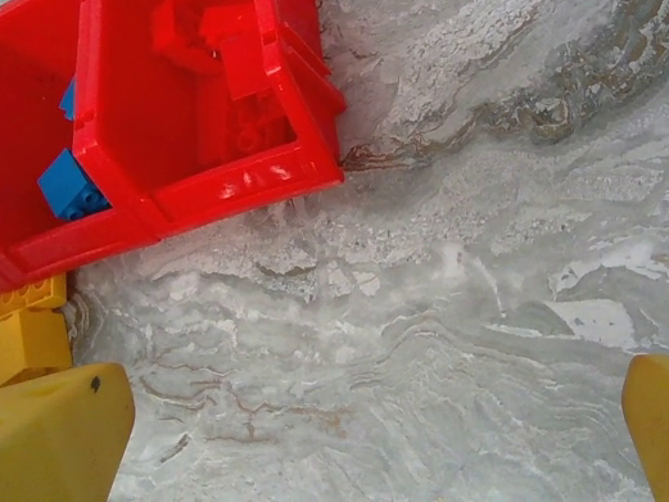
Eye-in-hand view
> Which way, and how far, should the hand shift sideways to be centered on the blue brick @ (72, 194)? Use cm.
left: 19.5
> In the approach direction, what's the distance between the fingertips and the blue brick @ (72, 194)? Use cm. Leave out the unit.
22.4
